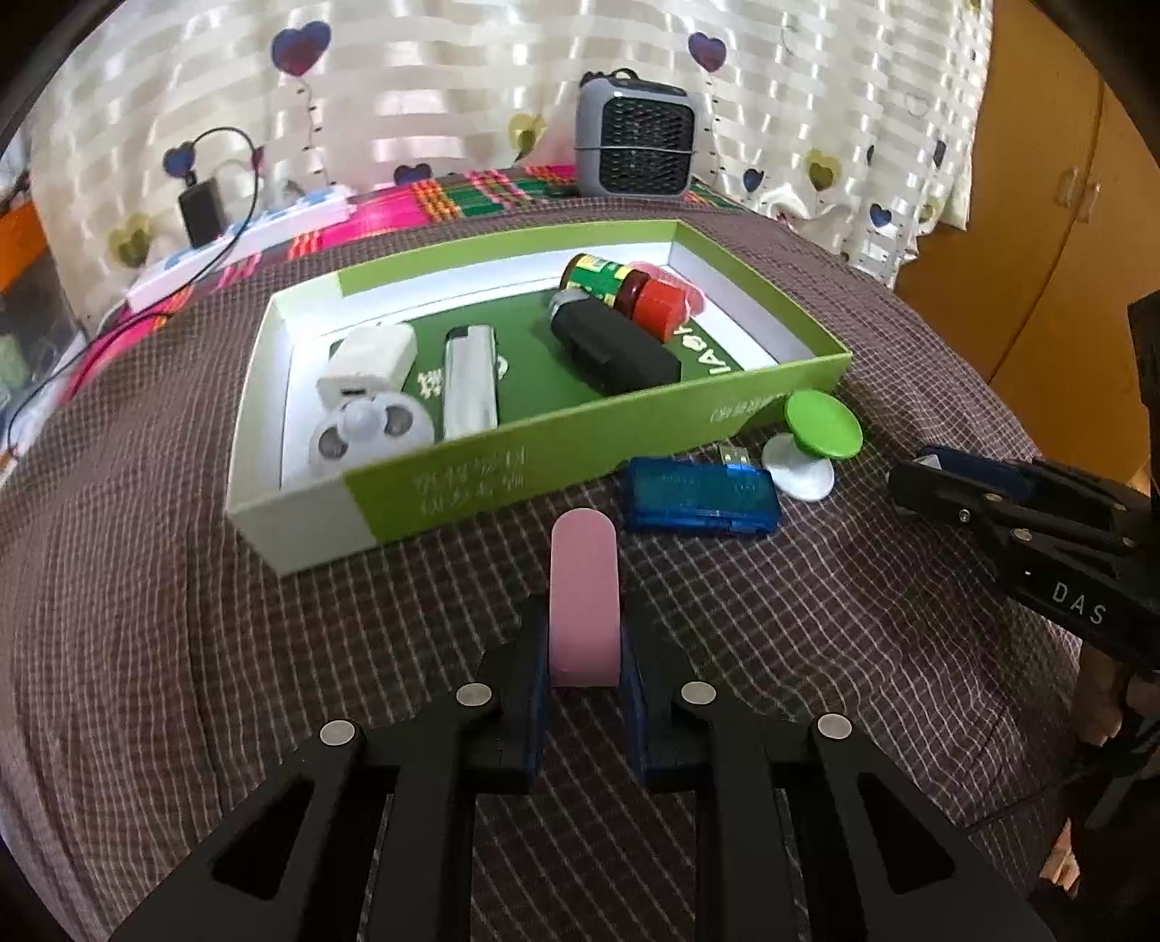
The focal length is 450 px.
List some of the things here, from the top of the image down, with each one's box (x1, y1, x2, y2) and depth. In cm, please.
- gray portable heater: [576, 73, 697, 198], 30.1 cm
- white power strip: [125, 185, 354, 313], 30.4 cm
- green and white box: [226, 220, 850, 574], 21.5 cm
- brown bottle with red cap: [560, 254, 687, 342], 18.7 cm
- silver lighter: [442, 325, 498, 441], 16.5 cm
- green plastic knob: [785, 390, 863, 460], 14.5 cm
- white round plastic object: [308, 392, 435, 478], 13.5 cm
- white round plastic object: [761, 433, 835, 501], 16.2 cm
- blue plastic card reader: [624, 458, 782, 534], 14.1 cm

